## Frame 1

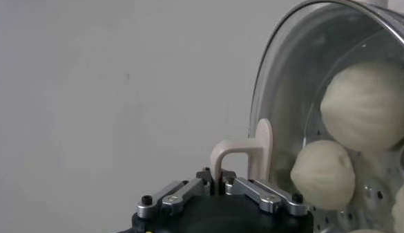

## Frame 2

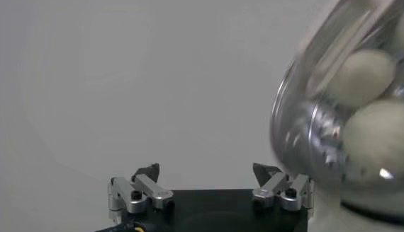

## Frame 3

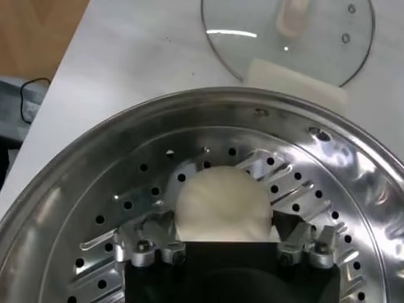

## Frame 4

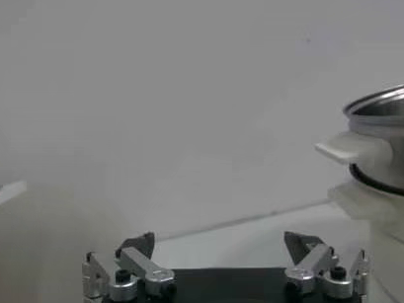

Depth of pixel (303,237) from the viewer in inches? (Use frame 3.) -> 6in
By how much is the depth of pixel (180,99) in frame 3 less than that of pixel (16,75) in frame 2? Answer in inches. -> 13in
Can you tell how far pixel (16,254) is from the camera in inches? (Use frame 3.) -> 6in
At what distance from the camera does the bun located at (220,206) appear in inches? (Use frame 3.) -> 9in
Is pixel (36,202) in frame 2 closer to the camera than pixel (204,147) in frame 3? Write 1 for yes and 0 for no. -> 0
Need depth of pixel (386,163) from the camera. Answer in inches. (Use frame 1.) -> 9in
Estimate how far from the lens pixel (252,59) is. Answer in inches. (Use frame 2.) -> 22in
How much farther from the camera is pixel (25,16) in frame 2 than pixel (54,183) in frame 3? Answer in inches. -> 13in
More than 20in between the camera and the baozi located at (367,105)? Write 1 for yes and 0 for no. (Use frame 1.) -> 0
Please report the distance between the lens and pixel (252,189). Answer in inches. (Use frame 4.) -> 27in
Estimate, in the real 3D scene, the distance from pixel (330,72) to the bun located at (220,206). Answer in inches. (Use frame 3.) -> 13in
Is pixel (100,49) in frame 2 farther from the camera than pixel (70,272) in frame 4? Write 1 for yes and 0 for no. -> 0
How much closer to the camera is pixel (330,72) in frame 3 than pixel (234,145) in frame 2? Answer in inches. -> 6in
